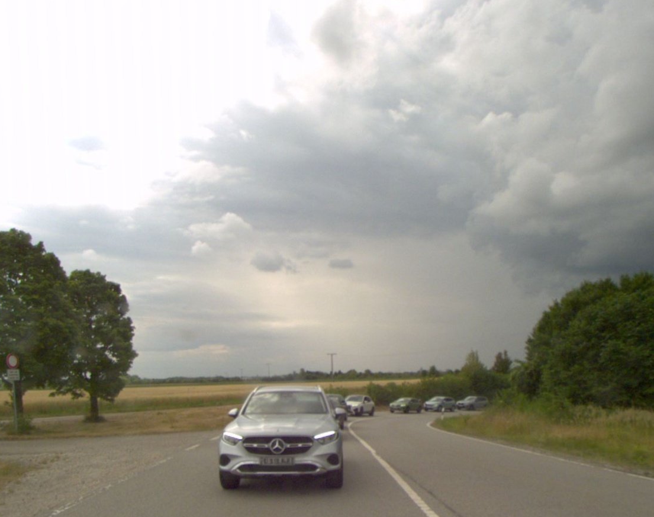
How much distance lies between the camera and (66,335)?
22.2 metres

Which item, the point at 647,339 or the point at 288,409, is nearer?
the point at 288,409

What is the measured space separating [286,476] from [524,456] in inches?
333

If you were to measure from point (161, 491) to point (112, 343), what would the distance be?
25012 mm

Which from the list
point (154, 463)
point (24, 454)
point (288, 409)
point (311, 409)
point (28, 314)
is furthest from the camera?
point (28, 314)

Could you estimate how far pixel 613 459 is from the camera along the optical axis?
12536 millimetres

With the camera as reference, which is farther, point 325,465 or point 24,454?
point 24,454

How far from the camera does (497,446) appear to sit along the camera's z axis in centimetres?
1630

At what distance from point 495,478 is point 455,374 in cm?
6643

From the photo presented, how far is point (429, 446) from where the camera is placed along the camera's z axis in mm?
15336

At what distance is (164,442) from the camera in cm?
1704

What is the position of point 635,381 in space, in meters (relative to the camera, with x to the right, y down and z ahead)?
(13.55, 5.35, 23.06)

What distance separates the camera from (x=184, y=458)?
12.4 meters

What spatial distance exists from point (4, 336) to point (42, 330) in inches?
53.4

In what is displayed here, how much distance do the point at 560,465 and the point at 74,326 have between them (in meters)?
19.5

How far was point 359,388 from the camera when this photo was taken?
68099 millimetres

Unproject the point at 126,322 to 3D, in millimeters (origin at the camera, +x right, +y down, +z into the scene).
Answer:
(-11186, 3636, 30108)

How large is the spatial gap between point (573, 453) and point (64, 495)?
12631mm

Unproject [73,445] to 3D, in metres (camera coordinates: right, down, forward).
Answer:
(-8.47, 6.12, 17.00)

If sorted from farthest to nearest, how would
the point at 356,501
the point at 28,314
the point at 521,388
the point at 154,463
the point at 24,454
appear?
the point at 521,388 > the point at 28,314 > the point at 24,454 > the point at 154,463 > the point at 356,501

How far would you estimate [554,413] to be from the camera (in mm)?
22521

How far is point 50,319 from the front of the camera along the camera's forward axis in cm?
2215

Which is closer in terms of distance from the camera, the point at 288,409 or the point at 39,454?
the point at 288,409
